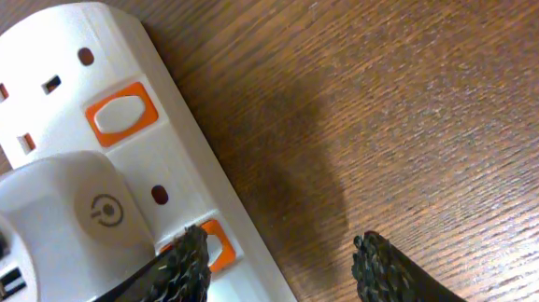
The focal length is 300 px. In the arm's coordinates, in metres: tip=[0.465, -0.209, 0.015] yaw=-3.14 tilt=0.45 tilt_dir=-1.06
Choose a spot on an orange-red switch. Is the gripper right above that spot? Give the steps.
Orange-red switch: pixel (221, 247)
Spot straight below the gripper: (299, 222)
Error right in the picture ≈ -0.021 m
Error up in the picture ≈ -0.003 m
Picture right, in the arm's axes = (cos(yaw), sin(yaw)) = (cos(-3.14), sin(-3.14)) = (-1.000, -0.002)
Picture up, in the arm's axes = (-sin(yaw), cos(yaw)) = (0.002, -1.000)
Move = error right × picture right + error up × picture up = -0.021 × (-1.000, -0.002) + (-0.003) × (0.002, -1.000) = (0.021, 0.003) m
New position = tip + move = (0.465, -0.209) + (0.021, 0.003) = (0.486, -0.206) m
Distance to move = √(0.021² + 0.003²) = 0.021 m
Lined up (within 0.02 m)? 0.021 ≥ 0.02, so no
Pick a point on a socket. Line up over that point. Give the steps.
Socket: pixel (178, 154)
Spot straight below the gripper: (299, 222)
Error right in the picture ≈ -0.038 m
Error up in the picture ≈ 0.027 m
Picture right, in the arm's axes = (cos(yaw), sin(yaw)) = (cos(-3.14), sin(-3.14)) = (-1.000, -0.002)
Picture up, in the arm's axes = (-sin(yaw), cos(yaw)) = (0.002, -1.000)
Move = error right × picture right + error up × picture up = -0.038 × (-1.000, -0.002) + 0.027 × (0.002, -1.000) = (0.038, -0.027) m
New position = tip + move = (0.465, -0.209) + (0.038, -0.027) = (0.503, -0.236) m
Distance to move = √(0.038² + (-0.027)²) = 0.047 m
Lined up before moving (within 0.02 m)? 0.047 ≥ 0.02, so no
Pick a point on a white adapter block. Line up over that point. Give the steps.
White adapter block: pixel (70, 212)
Spot straight below the gripper: (299, 222)
Error right in the picture ≈ -0.046 m
Error up in the picture ≈ 0.016 m
Picture right, in the arm's axes = (cos(yaw), sin(yaw)) = (cos(-3.14), sin(-3.14)) = (-1.000, -0.002)
Picture up, in the arm's axes = (-sin(yaw), cos(yaw)) = (0.002, -1.000)
Move = error right × picture right + error up × picture up = -0.046 × (-1.000, -0.002) + 0.016 × (0.002, -1.000) = (0.046, -0.016) m
New position = tip + move = (0.465, -0.209) + (0.046, -0.016) = (0.511, -0.225) m
Distance to move = √(0.046² + (-0.016)²) = 0.049 m
Lined up before moving (within 0.02 m)? 0.049 ≥ 0.02, so no
